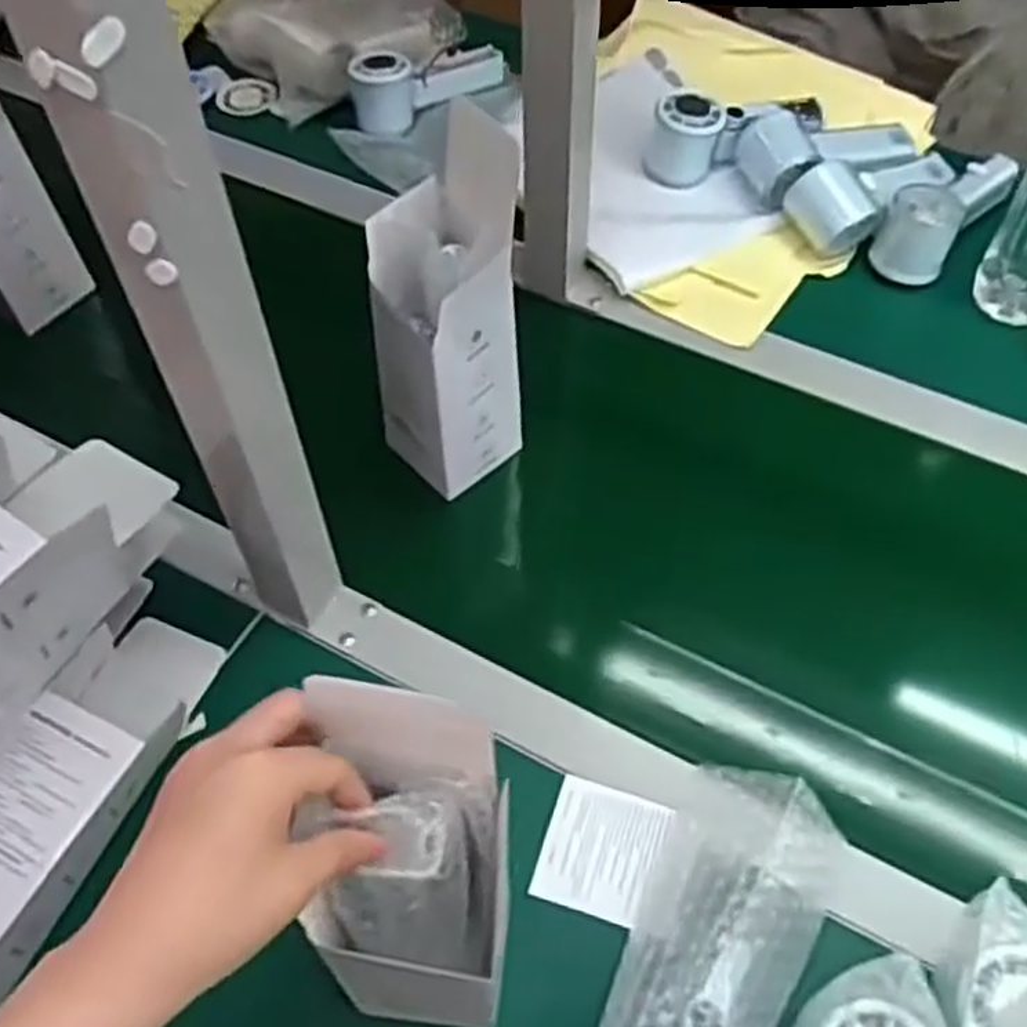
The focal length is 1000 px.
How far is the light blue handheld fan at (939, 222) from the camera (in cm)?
81.3
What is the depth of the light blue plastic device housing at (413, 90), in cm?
94.0
